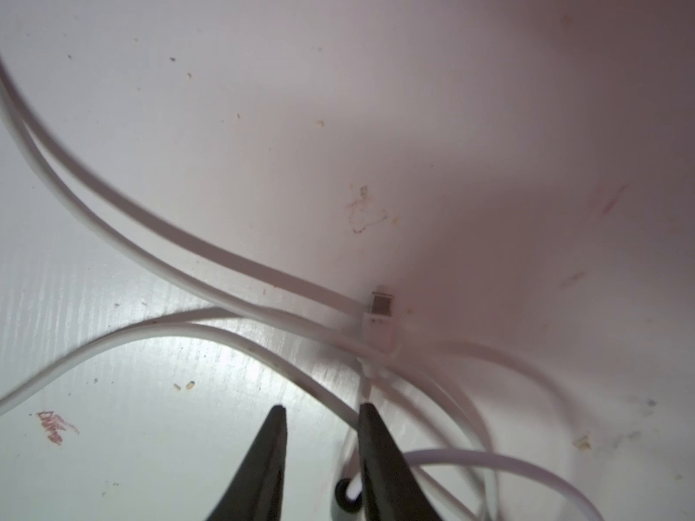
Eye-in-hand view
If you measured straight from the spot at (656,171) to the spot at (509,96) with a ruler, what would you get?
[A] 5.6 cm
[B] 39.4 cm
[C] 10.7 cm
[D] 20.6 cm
[A] 5.6 cm
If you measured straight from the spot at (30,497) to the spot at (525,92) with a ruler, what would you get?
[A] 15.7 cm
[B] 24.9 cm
[B] 24.9 cm
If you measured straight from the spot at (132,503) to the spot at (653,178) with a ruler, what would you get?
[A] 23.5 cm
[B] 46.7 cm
[A] 23.5 cm
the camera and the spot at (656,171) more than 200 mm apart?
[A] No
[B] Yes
[A] No
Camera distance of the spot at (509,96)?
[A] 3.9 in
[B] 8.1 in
[A] 3.9 in
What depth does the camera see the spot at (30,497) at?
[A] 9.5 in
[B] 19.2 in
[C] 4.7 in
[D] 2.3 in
[C] 4.7 in
